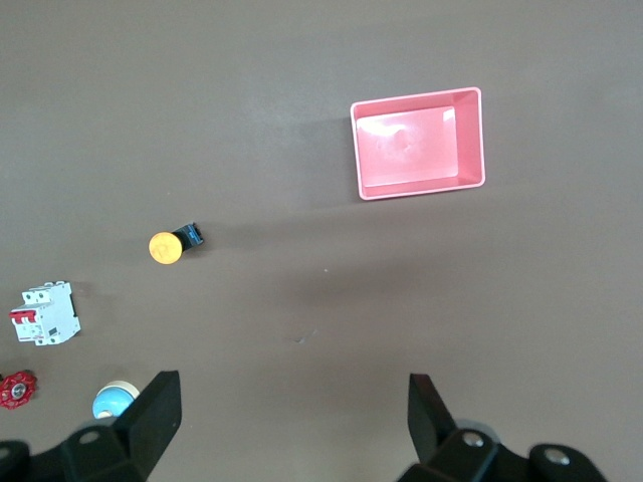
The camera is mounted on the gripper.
Does a rightward nudge carry the yellow button at x=165, y=247 away from the centre or toward the centre of the image? toward the centre
If the yellow button at x=165, y=247 gets towed away from the middle of the image, which side goes first, left or right? left
